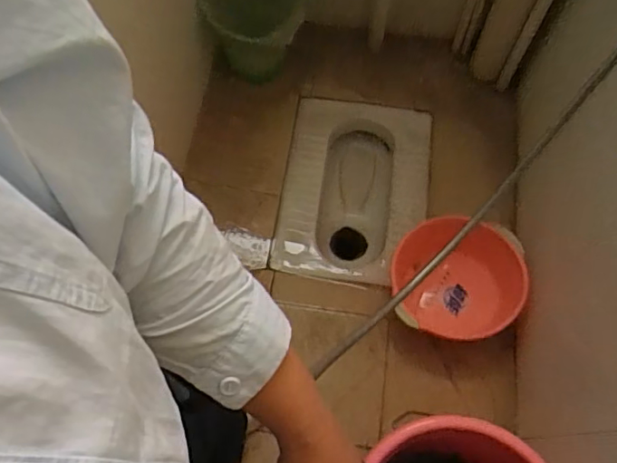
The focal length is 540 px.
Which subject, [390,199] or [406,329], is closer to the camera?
[406,329]

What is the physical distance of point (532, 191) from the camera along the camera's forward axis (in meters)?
1.15

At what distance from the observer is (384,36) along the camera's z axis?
1.47 m

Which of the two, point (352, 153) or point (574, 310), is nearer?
point (574, 310)

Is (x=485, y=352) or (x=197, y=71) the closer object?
(x=485, y=352)

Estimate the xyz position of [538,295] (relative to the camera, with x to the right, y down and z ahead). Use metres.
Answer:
(0.485, 0.136, 1.129)

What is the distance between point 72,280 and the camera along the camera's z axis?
0.17 m

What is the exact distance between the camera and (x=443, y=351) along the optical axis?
120.8cm

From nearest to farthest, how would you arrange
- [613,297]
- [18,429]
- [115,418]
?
1. [18,429]
2. [115,418]
3. [613,297]

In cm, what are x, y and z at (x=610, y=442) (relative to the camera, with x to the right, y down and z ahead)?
(54.2, 37.9, 96.2)

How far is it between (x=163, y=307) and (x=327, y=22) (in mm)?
1306

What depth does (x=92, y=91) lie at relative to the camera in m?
0.21

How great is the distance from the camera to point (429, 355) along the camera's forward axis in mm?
1218

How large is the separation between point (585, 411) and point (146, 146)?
1028 mm

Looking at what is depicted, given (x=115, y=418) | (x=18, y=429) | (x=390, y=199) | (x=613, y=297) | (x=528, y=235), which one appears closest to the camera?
(x=18, y=429)

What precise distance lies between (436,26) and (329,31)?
0.29m

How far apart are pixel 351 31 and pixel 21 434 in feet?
4.79

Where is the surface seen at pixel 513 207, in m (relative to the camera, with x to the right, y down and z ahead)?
(0.459, -0.053, 1.201)

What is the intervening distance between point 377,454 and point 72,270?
29.55 inches

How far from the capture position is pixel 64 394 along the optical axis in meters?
0.16

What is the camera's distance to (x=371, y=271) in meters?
1.31

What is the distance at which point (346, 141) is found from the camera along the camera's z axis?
1.51 m

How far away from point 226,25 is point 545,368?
3.623 feet
